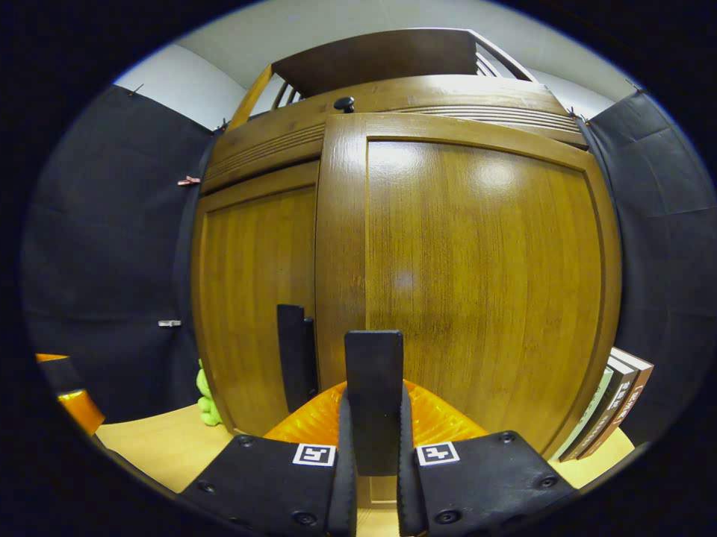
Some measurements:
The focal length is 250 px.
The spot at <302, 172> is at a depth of 10.5 inches.
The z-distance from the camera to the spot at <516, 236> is 5.8 inches.
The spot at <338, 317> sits 6.5 inches from the camera.
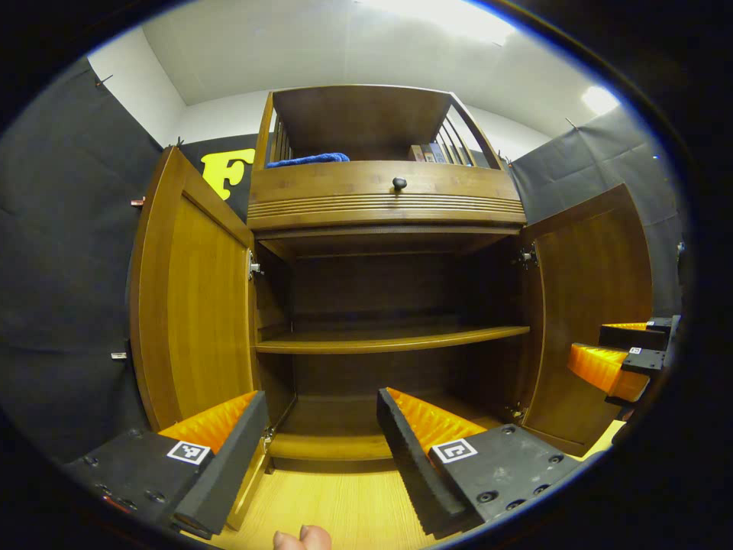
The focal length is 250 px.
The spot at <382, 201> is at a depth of 17.1 inches.
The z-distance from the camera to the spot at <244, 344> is 13.6 inches.
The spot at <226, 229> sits 10.8 inches from the camera.
